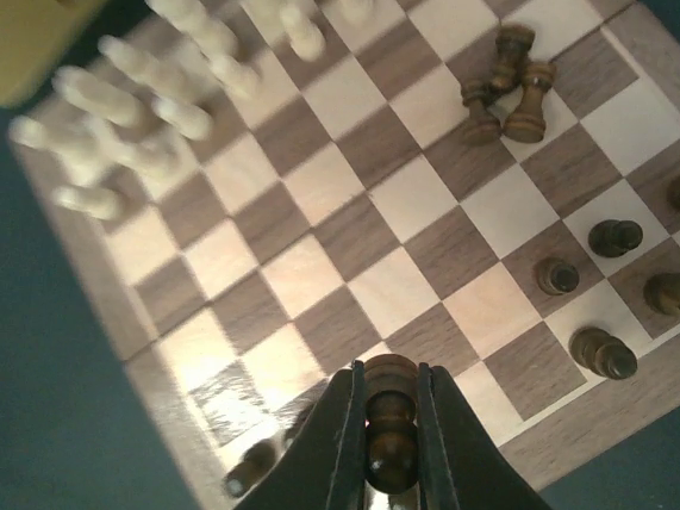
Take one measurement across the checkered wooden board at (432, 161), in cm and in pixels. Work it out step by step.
Physical span ≈ 24.9 cm
Edges: (154, 338), (619, 44)
Apparent span = sqrt((619 - 154)^2 + (338 - 44)^2) = 550 px
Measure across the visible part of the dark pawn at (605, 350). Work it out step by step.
Physical span ≈ 1.5 cm
Edges: (594, 372), (614, 336)
Apparent span = sqrt((614 - 594)^2 + (372 - 336)^2) = 41 px
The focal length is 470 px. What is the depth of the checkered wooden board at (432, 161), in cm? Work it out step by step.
Distance from the camera = focal length * physical span / apparent span = 470 * 24.9 / 550 = 21.3 cm
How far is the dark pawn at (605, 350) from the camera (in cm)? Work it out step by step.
Distance from the camera = focal length * physical span / apparent span = 470 * 1.5 / 41 = 17.2 cm
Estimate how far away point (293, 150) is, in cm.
21.9
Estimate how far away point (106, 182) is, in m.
0.24
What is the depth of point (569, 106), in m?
0.20
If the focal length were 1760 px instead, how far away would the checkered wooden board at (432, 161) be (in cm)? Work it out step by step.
Distance from the camera = focal length * physical span / apparent span = 1760 * 24.9 / 550 = 79.7 cm
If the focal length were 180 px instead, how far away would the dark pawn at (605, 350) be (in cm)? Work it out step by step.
Distance from the camera = focal length * physical span / apparent span = 180 * 1.5 / 41 = 6.6 cm
